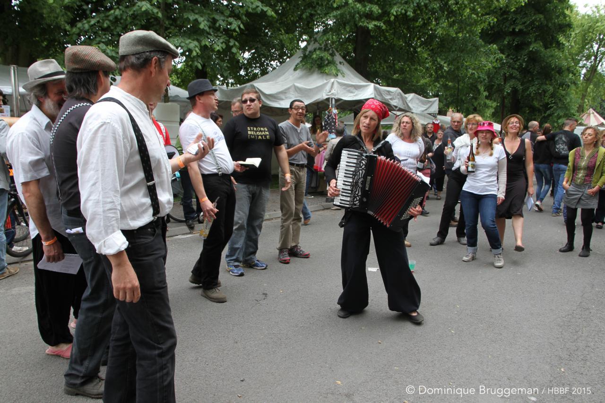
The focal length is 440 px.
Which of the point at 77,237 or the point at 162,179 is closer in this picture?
the point at 162,179

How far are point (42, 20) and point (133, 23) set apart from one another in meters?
2.61

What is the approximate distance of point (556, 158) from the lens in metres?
9.87

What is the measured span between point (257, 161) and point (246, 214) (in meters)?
0.62

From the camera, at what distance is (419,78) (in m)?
20.8

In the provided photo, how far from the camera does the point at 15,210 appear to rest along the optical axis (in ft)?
18.4

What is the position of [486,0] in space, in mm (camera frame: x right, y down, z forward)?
(6394, -7011, 15344)

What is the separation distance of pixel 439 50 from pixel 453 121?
9.24 meters

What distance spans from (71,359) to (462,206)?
5.00 m

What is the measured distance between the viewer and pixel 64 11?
958 centimetres

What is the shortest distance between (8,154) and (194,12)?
8.35 metres

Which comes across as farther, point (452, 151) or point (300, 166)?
point (452, 151)

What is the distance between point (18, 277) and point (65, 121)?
10.9 feet

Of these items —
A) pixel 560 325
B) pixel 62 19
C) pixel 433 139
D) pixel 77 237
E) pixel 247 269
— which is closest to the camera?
pixel 77 237

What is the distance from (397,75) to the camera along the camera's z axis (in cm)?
1822

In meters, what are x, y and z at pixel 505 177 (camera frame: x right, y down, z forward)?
(2.64, -0.31, 5.75)

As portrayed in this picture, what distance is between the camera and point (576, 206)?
20.6ft

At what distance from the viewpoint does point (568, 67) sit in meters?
22.2

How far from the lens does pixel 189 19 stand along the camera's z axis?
977 centimetres

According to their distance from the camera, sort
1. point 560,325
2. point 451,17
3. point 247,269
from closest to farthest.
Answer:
point 560,325 < point 247,269 < point 451,17

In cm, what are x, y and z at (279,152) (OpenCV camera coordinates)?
(-26, -57, 507)

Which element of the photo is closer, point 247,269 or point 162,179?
point 162,179

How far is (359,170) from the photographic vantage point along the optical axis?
3520 mm
